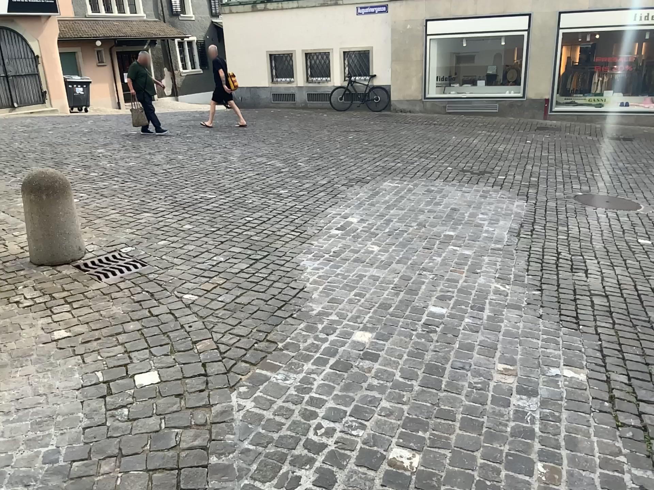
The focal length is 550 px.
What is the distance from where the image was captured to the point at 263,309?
11.1 feet

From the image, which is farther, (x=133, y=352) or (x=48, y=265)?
(x=48, y=265)

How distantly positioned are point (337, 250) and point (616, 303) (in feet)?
6.79

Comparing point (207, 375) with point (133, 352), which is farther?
point (133, 352)

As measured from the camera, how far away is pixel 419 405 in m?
2.48

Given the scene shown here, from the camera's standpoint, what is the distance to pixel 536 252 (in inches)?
186

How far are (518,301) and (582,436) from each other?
148 centimetres

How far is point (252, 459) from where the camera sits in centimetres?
210

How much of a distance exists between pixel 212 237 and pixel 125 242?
713 millimetres

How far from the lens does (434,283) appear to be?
12.9 ft

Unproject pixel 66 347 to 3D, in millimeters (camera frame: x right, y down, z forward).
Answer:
(-1350, 540, 2889)

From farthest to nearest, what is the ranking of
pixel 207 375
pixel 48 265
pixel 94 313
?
pixel 48 265 → pixel 94 313 → pixel 207 375

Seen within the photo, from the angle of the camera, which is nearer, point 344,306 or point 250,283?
point 344,306

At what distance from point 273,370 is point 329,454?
26.0 inches

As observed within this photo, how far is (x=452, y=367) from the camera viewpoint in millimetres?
2809

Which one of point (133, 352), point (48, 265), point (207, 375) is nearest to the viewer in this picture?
point (207, 375)

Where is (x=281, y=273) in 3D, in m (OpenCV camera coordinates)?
(-0.29, 0.20, 3.96)

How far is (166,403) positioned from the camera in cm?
242

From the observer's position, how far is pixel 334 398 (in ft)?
8.22

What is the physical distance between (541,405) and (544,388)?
6.5 inches

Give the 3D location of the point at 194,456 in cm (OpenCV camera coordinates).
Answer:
(-49, 82, 210)

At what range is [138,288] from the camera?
3654mm

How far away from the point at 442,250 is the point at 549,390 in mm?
2115
